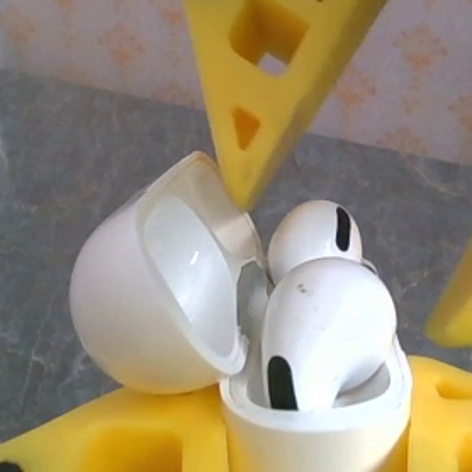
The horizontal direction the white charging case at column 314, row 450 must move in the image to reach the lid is left.
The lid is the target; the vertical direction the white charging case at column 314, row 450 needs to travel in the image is up.
